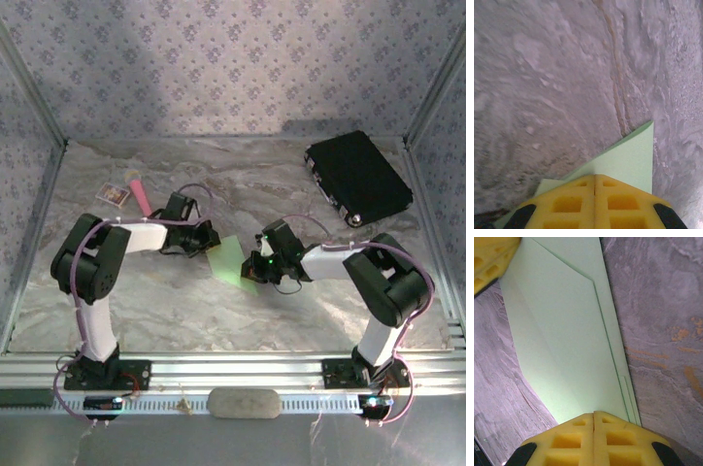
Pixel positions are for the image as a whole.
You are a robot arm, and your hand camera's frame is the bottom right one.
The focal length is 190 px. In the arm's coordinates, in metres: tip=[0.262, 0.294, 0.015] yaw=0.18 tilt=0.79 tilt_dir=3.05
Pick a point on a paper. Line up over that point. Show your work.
Paper: at (563, 332)
Spot straight below the gripper: (597, 420)
Offset right in the picture ≈ -0.018 m
Offset up in the picture ≈ 0.044 m
Picture right, in the arm's axes = (cos(yaw), sin(yaw)) = (cos(0.18), sin(0.18)) = (0.984, 0.179)
Picture up, in the arm's axes = (-sin(yaw), cos(yaw)) = (-0.179, 0.984)
Move = offset right * picture right + offset up * picture up = -0.018 * (0.984, 0.179) + 0.044 * (-0.179, 0.984) = (-0.026, 0.040) m
Target = tip + move = (0.262, 0.294) + (-0.026, 0.040) = (0.236, 0.334) m
Distance to move = sqrt((-0.026)^2 + 0.040^2) = 0.048 m
Lined up before the move (within 0.02 m)? 0.048 >= 0.02, so no
